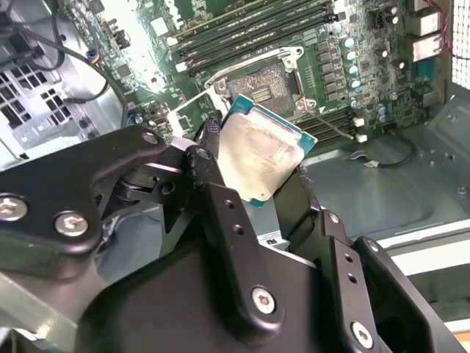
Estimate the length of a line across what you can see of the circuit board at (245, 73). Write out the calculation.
Physical size ~ 31.7 cm
Edge pixels: (110, 73), (433, 73)
Size in pixels = 433 - 110 = 323 px
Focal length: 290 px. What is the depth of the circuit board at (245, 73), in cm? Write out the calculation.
Depth = focal length * physical size / size in pixels = 290 * 31.7 / 323 = 28.5 cm
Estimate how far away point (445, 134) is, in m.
0.246
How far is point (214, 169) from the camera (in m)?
0.106
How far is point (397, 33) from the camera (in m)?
0.268
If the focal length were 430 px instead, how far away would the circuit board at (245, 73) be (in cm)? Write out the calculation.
Depth = focal length * physical size / size in pixels = 430 * 31.7 / 323 = 42.2 cm
